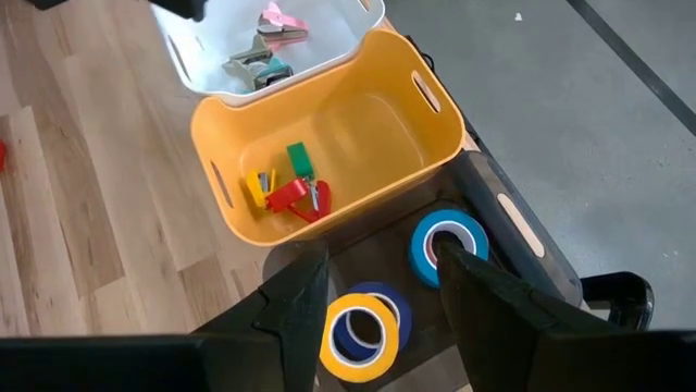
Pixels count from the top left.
Operator: Could you estimate how far the yellow bin near (370, 124) is from the camera, in cm?
Robot: That's 37.0 cm.
Operator: Please compare the tape rolls near (419, 252) and pixel (471, 372) and say which is nearer to the camera.
Robot: Pixel (471, 372) is closer.
Operator: Depth-wise, pixel (134, 213) or the dark bin near (511, 235): which comes first?
Robot: The dark bin near (511, 235) is in front.
Operator: Not the pixel distance, the real one: how far is the yellow bin near (370, 124) from pixel (539, 77), in cm?
Robot: 137.7 cm or so.
Operator: Identify the one closer to the camera: pixel (539, 77) or pixel (306, 45).
Robot: Pixel (306, 45) is closer.
Operator: Work out how far pixel (13, 264) is from the camera's viewpoint. [cm]
Robot: Approximately 32.7 cm.
